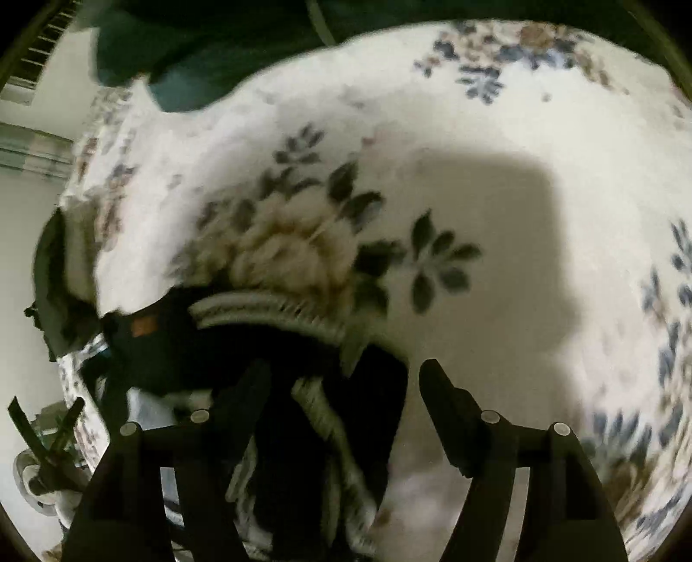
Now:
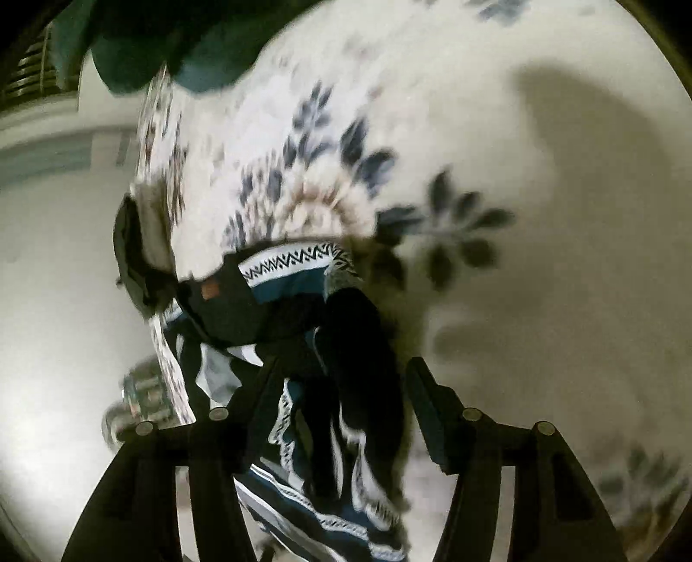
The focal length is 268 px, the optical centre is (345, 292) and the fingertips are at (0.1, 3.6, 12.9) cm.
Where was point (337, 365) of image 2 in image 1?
[320, 385]
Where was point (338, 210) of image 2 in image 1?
[317, 243]
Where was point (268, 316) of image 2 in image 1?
[227, 359]
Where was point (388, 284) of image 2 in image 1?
[369, 312]
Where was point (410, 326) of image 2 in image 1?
[392, 346]
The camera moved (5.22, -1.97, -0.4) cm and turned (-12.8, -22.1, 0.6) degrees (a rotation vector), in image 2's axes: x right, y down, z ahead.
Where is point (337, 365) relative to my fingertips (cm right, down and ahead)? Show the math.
In image 1: (320, 385)
Lens distortion: small
Without the rotation = (320, 385) rotated by (12.8, 22.1, -0.6) degrees = (425, 323)
Shift in x = 425 - 337 = 88 px
Pixels from centre = 425 - 345 = 80 px
Depth = (focal length * move right - pixels from centre * move ahead) / shift = (268 * 5.22 - 80 * (-0.4)) / 88 = (1398.96 - (-32)) / 88 = 1430.96 / 88 = 16.3 cm
Right of the camera ~ -0.5 cm
Down from the camera ~ 4.6 cm
From the fingertips = (right, down, depth) - fingertips = (-0.5, 4.6, 16.3) - (0.1, 3.6, 12.9) = (-0.6, 1.0, 3.4) cm
Between the fingers? no
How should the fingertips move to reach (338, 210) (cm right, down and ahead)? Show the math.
In image 1: (317, 243)
Lens distortion: small
Without the rotation = (317, 243) rotated by (12.8, 22.1, -0.6) degrees = (424, 173)
Shift in x = 424 - 338 = 86 px
Pixels from centre = 424 - 345 = 79 px
Depth = (focal length * move right - pixels from centre * move ahead) / shift = (268 * 5.22 - 79 * (-0.4)) / 86 = (1398.96 - (-31.6)) / 86 = 1430.56 / 86 = 16.6 cm
Right of the camera = (x - centre x) * depth / focal length = (338 - 345) * 16.6 / 268 = -0.4 cm
Down from the camera = (y - centre y) * depth / focal length = (210 - 292) * 16.6 / 268 = -5.1 cm
From the fingertips = (right, down, depth) - fingertips = (-0.4, -5.1, 16.6) - (0.1, 3.6, 12.9) = (-0.5, -8.7, 3.7) cm
Between the fingers? no
